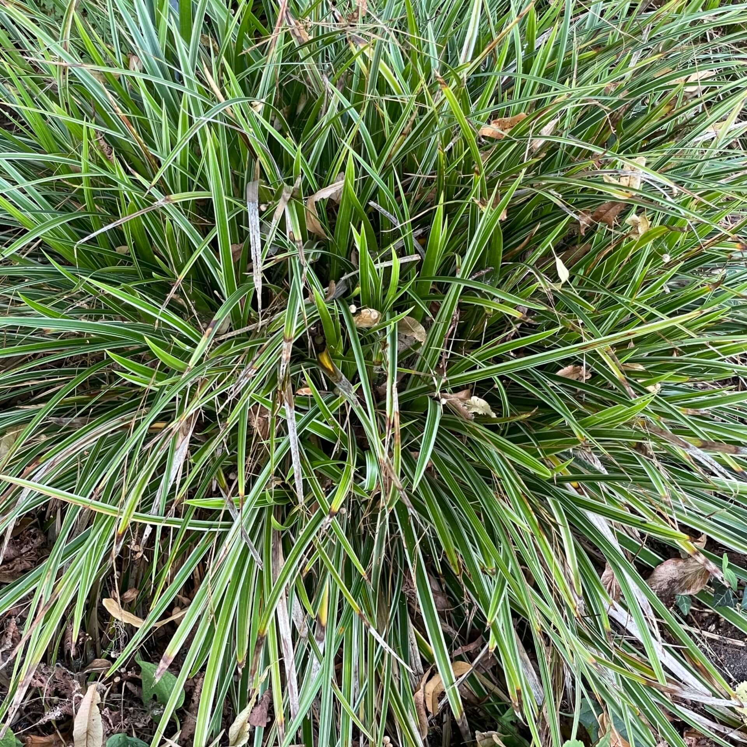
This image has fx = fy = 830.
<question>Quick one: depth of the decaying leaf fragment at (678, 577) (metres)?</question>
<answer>I'd say 0.81 m.</answer>
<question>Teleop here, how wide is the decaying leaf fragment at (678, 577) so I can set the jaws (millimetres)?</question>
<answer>The decaying leaf fragment at (678, 577): about 35 mm.</answer>
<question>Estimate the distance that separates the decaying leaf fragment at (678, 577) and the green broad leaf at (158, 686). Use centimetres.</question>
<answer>50 cm</answer>
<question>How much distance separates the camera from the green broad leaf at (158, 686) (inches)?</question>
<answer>28 in, roughly.</answer>
